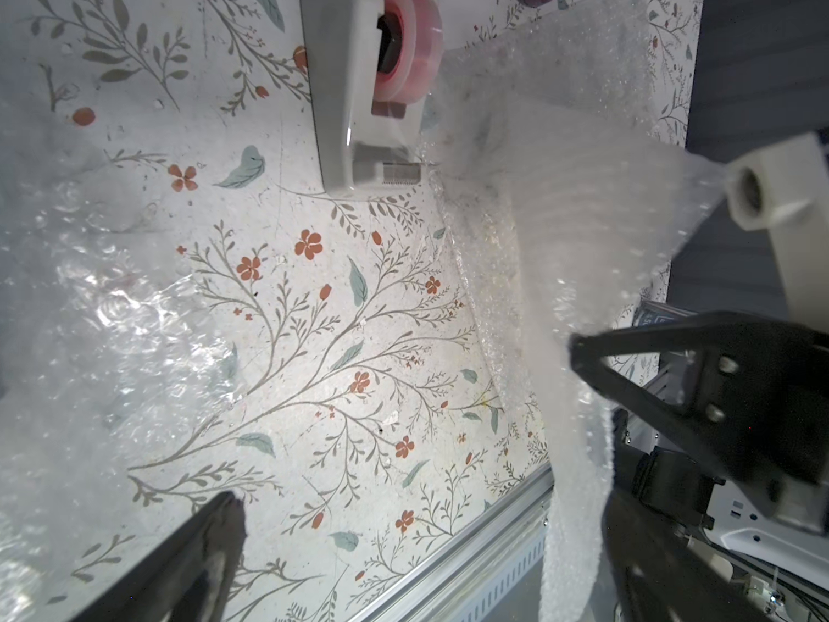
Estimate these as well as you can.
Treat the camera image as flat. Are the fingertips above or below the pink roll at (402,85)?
The fingertips appear below the pink roll at (402,85) in the camera image.
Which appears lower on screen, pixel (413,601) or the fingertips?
Pixel (413,601) is lower in the picture.
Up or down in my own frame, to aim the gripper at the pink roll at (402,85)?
Move up.
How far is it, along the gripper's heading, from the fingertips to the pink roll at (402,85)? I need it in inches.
The pink roll at (402,85) is 5.8 inches ahead.
